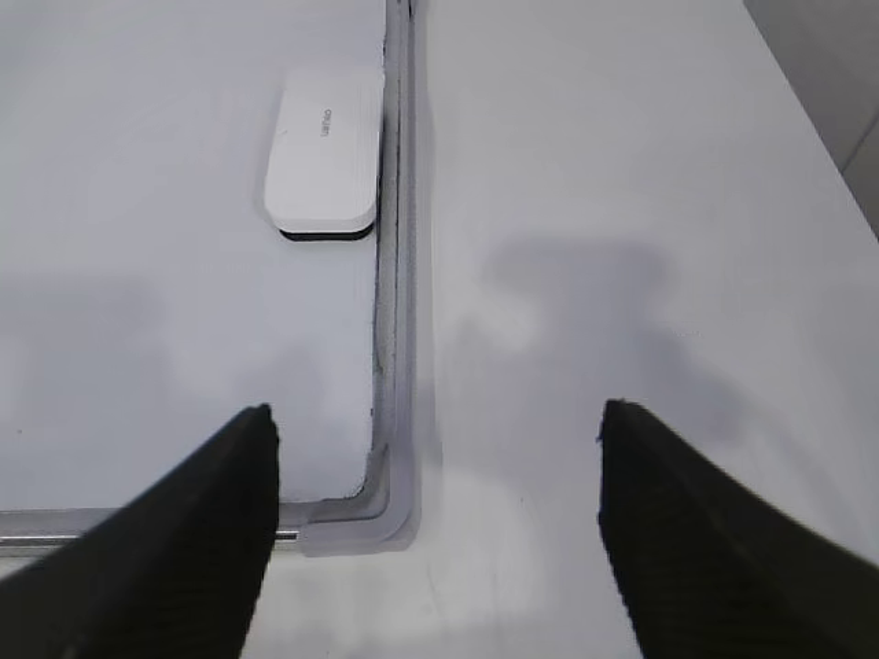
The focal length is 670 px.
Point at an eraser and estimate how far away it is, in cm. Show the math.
Pixel: (326, 150)
Opposite edges: (271, 147), (377, 156)
Apparent span = √((377 - 271)² + (156 - 147)²) = 106 px
Actual span ≈ 6.1 cm
Depth = focal length × actual span / apparent span = 670 × 6.1 / 106 = 38.6 cm
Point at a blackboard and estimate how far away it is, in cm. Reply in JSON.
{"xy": [139, 206], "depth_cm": 39.1}
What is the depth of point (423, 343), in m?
0.340
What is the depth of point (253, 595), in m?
0.106
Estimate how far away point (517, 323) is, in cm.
34.8
